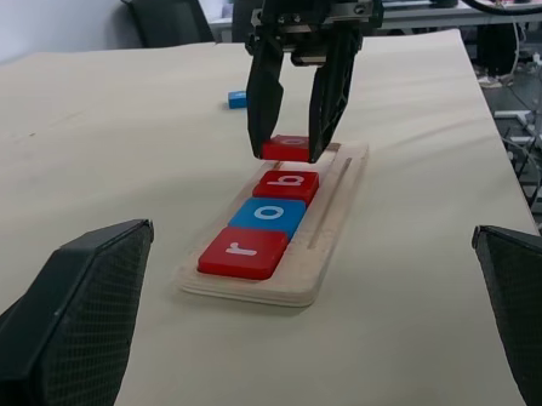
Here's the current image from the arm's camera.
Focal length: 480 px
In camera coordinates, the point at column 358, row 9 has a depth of 9.8 inches.
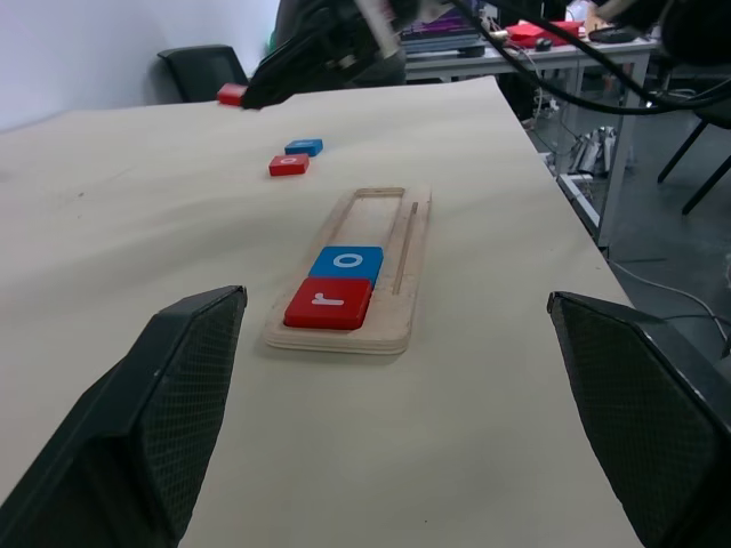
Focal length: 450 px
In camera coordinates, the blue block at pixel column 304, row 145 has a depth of 18.1 inches.
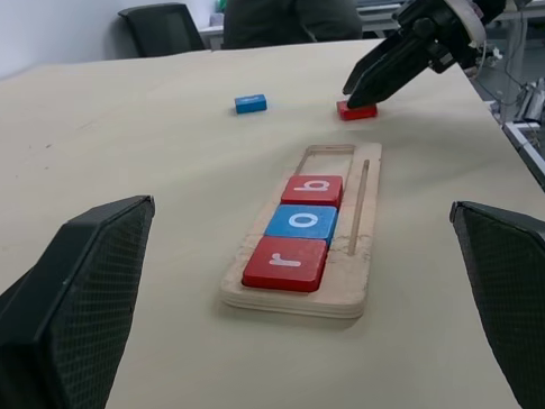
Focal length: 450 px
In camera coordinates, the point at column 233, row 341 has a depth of 7.0 inches.
